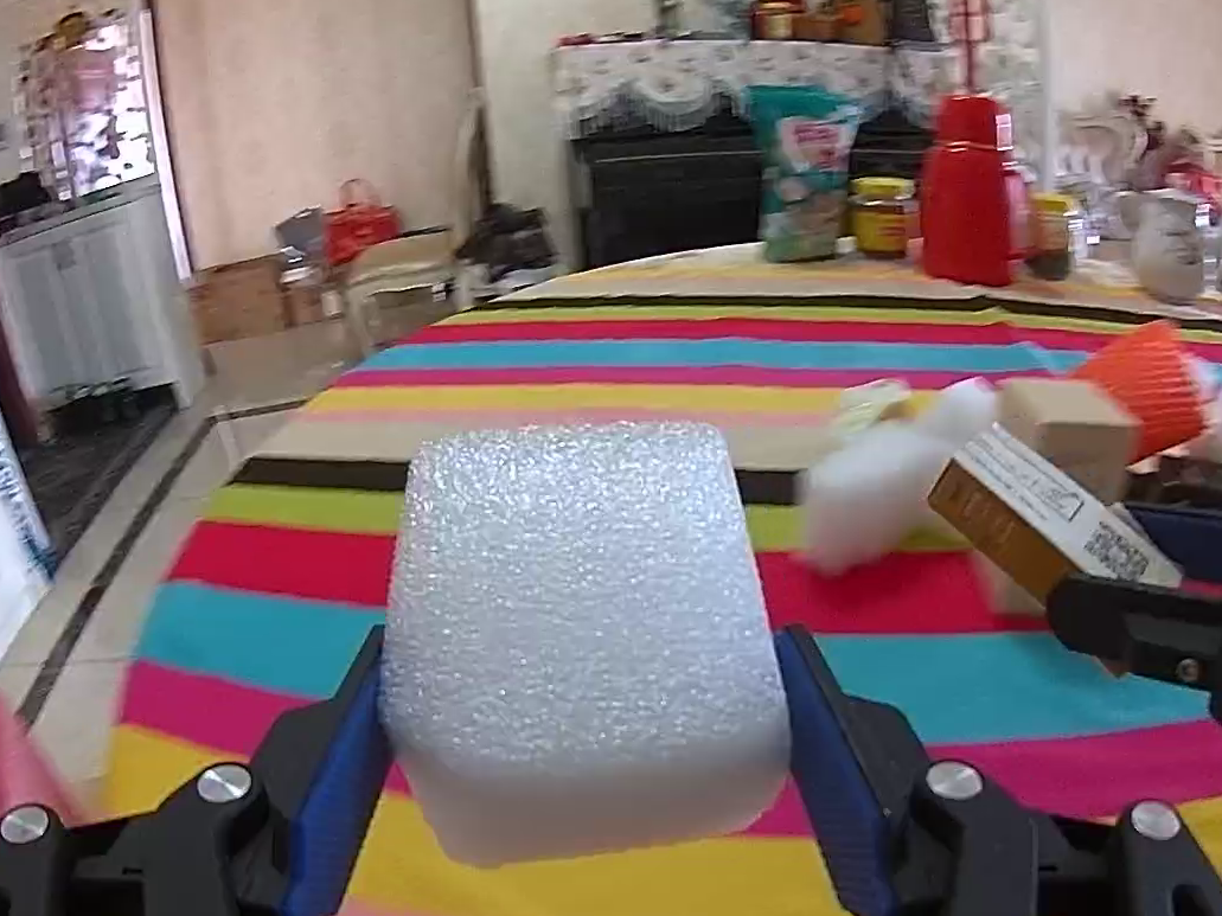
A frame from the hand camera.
(1) Grasp planning: width of the white foam block at pixel x=583, y=687?
Solution: 5.8 cm
(2) farther from camera: the white foam block at pixel x=583, y=687 or the beige cardboard box at pixel x=1077, y=426?
Solution: The beige cardboard box
